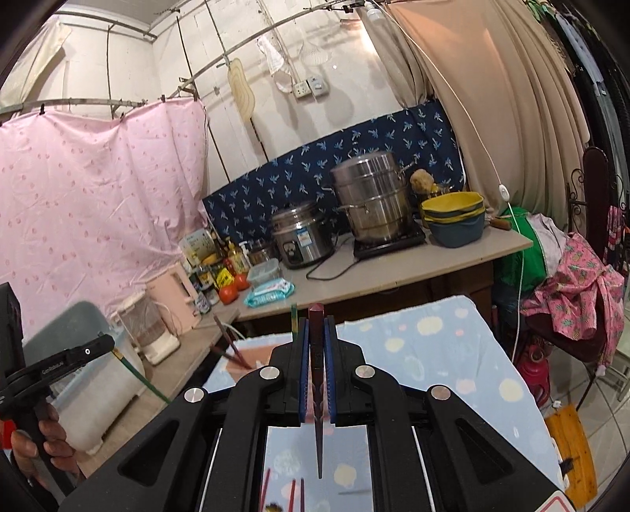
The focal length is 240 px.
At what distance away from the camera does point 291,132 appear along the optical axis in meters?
1.215

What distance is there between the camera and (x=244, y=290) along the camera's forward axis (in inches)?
43.01

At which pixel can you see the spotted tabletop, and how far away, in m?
[453, 355], 0.393 m

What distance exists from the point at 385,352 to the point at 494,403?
25.7cm

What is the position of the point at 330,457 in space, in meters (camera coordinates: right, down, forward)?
(0.021, 0.298, 0.292)

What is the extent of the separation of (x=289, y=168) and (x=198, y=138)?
635 mm

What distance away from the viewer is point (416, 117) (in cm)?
94.2

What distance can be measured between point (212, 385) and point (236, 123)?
1372 mm

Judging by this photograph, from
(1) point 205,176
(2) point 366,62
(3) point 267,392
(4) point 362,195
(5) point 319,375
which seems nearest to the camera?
(3) point 267,392

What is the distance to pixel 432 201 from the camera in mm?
835

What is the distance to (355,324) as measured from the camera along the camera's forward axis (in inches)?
23.91

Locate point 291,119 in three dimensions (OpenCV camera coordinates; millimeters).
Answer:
(-139, -810, 1185)

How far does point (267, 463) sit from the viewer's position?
11.88 inches

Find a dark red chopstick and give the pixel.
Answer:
(317, 394)

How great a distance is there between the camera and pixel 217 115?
4.018 ft

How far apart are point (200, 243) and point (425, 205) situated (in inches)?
46.11

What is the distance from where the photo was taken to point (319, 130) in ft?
3.896

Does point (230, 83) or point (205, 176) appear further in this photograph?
point (205, 176)
